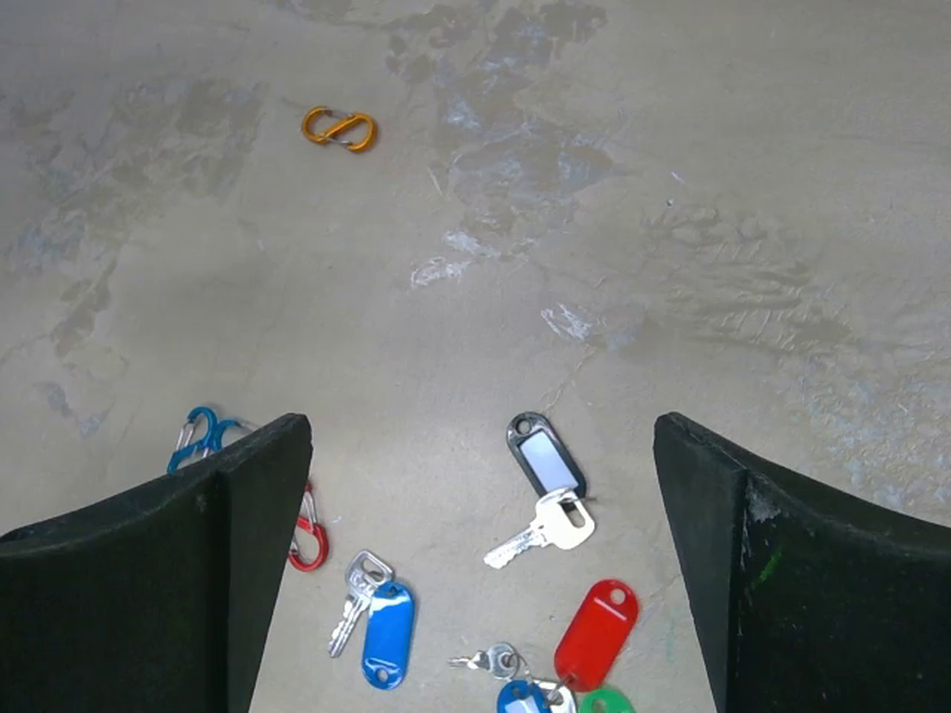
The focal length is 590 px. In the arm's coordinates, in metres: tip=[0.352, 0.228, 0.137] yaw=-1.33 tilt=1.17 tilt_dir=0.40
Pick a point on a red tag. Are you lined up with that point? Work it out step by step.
Red tag: pixel (598, 632)
Going straight down, the gripper lands at: (577, 462)
Gap right in the picture ≈ 0.005 m
Gap up in the picture ≈ -0.070 m
Picture right, in the arm's axes = (cos(yaw), sin(yaw)) = (cos(-1.33), sin(-1.33)) = (0.238, -0.971)
Picture up, in the arm's axes = (-sin(yaw), cos(yaw)) = (0.971, 0.238)
Move = gap right × picture right + gap up × picture up = 0.005 × (0.238, -0.971) + (-0.070) × (0.971, 0.238) = (-0.067, -0.022) m
Goal = tip + move = (0.352, 0.228) + (-0.067, -0.022) = (0.285, 0.206) m
Distance to move = √((-0.067)² + (-0.022)²) = 0.071 m
Lined up (within 0.02 m)? 0.071 ≥ 0.02, so no
